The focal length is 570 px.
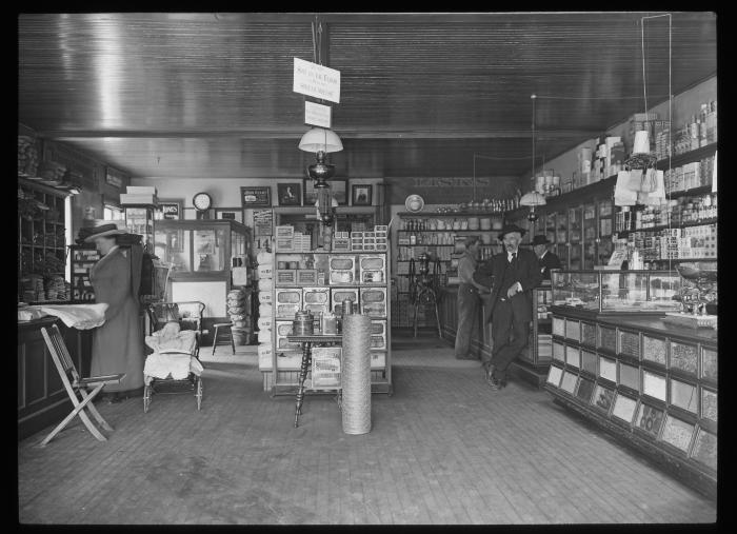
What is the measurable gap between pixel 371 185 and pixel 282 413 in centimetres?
865

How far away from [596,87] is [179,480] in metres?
6.36

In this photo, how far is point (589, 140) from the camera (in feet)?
32.8

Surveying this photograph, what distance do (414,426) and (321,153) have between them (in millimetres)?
2675

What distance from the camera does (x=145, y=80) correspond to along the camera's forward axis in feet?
22.0

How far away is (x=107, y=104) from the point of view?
7.64 m

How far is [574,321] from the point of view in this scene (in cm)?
551

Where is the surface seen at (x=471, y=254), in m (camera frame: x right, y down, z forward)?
(1.65, -0.20, 9.09)

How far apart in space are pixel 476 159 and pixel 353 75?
5841mm

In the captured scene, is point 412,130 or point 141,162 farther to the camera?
point 141,162

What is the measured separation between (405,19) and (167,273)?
6.31 meters

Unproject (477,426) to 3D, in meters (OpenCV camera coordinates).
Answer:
(0.98, 1.43, 5.11)

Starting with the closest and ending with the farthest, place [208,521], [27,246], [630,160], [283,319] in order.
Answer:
[208,521]
[630,160]
[283,319]
[27,246]

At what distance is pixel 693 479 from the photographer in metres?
3.50

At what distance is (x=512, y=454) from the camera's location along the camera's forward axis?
14.1 feet

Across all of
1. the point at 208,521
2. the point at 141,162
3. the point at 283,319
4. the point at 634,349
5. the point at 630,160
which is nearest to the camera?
the point at 208,521

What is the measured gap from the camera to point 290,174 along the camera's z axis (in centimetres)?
1315

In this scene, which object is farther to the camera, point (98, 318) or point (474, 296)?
point (474, 296)

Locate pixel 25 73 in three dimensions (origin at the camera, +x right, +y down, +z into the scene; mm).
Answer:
(-3875, -2190, 6402)

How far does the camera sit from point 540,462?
4098 millimetres

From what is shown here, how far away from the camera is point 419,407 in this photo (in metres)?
5.83

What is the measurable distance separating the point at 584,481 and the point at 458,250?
9767 millimetres
